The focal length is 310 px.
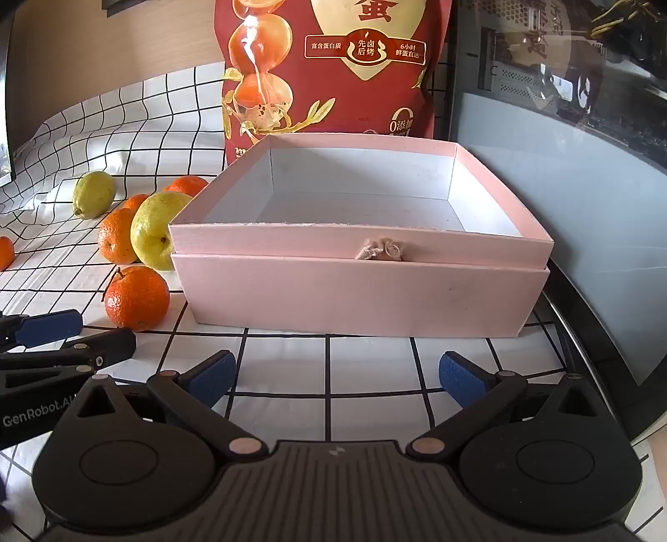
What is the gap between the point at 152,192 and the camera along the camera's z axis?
0.357 meters

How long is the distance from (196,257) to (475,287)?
140 mm

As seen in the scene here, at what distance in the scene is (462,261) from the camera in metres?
0.138

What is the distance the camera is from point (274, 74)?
0.262m

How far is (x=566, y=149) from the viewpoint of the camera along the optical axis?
0.138 m

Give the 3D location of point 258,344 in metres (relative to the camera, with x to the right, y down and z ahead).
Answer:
(-0.044, 0.035, 0.167)

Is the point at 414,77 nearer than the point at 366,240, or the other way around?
the point at 366,240

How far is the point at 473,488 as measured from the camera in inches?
1.55

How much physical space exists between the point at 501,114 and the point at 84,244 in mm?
436

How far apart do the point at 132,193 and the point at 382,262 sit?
0.384 meters

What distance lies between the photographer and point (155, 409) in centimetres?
7.1

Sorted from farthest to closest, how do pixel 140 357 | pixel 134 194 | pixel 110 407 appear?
1. pixel 134 194
2. pixel 140 357
3. pixel 110 407

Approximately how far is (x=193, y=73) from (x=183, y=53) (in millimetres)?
39

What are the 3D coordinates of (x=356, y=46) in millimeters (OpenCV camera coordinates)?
(18, -224, 234)

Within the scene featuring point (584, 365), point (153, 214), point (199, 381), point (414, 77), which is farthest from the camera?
point (414, 77)

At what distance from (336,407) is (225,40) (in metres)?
0.377

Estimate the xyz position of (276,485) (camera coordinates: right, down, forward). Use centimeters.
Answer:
(-1.0, 3.4, 4.3)

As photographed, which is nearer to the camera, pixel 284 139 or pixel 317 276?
pixel 317 276

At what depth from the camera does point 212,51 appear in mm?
317

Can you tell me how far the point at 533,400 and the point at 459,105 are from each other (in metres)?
0.330

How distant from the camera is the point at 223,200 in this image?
0.645 feet

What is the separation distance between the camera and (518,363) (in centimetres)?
15.3

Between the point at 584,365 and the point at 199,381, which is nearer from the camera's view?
the point at 199,381
